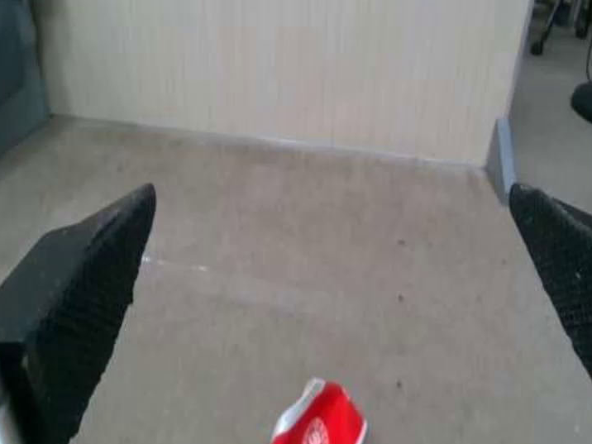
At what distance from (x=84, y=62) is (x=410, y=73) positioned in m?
0.877

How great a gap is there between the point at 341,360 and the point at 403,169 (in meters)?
0.527

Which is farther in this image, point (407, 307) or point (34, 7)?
point (34, 7)

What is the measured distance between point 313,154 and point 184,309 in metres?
0.516

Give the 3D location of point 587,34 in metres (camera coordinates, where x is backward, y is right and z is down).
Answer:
(-2.150, 1.597, -0.771)

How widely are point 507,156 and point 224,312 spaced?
69.2cm

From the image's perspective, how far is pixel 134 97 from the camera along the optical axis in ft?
3.700

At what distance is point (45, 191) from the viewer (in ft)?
2.982

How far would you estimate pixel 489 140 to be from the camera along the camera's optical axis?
100.1 cm

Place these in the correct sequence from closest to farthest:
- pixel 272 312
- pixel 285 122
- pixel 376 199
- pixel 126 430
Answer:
pixel 126 430 < pixel 272 312 < pixel 376 199 < pixel 285 122

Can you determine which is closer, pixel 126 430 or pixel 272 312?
pixel 126 430

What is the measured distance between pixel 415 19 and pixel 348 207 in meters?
0.358

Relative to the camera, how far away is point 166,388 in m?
0.565

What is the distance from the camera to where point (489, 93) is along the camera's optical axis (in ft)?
3.114

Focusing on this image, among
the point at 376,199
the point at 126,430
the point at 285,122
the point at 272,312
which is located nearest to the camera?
the point at 126,430

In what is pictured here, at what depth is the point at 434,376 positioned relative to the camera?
58.8 cm

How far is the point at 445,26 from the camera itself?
895mm

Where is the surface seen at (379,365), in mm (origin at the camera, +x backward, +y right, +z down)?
(-600, 121, 156)

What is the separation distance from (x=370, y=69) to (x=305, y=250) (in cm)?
40.5

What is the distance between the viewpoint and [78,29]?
1059 millimetres

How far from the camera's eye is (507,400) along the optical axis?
56.3 cm

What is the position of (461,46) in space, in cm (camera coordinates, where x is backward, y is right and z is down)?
(-91.0, 38.1, -30.3)

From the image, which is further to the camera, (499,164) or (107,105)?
(107,105)
